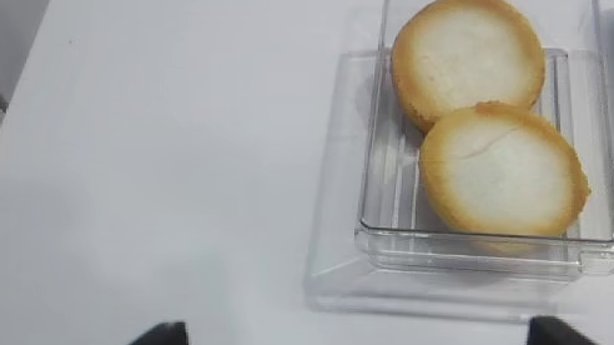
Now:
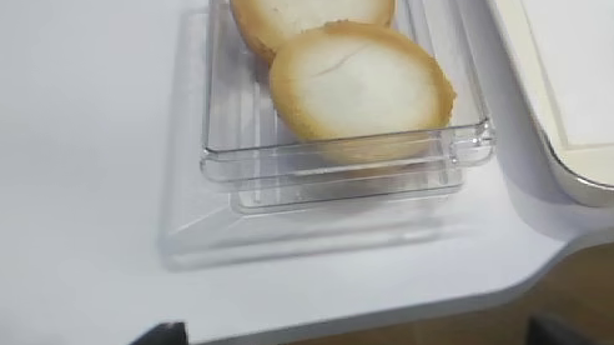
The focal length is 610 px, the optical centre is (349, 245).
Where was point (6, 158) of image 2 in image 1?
[182, 179]
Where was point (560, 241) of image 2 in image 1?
out of view
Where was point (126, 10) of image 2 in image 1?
[292, 46]
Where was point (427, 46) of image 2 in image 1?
[567, 124]
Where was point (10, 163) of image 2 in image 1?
[185, 185]
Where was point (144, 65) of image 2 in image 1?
[303, 106]
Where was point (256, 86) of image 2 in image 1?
[401, 141]
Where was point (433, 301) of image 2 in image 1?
out of view
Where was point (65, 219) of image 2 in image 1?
[228, 246]
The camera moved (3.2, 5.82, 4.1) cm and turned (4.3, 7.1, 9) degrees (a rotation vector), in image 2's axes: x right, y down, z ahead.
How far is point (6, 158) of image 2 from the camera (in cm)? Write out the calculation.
In image 1: (182, 179)
Lens distortion: small
With the camera's turn undone = (182, 179) rotated by (-4.3, -7.1, -9) degrees = (93, 257)
Disparity in y = 257 - 158 = 99 px
Pixels from centre = 257 - 245 = 12 px
Depth = (focal length * move down - pixels from centre * move ahead) / disparity = (610 * 5.82 - 12 * 4.1) / 99 = (3550.2 - 49.2) / 99 = 3501 / 99 = 35.4 cm
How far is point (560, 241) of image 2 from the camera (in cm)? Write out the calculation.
In image 1: out of view, so can't triangulate
Depth ≈ 30.4 cm
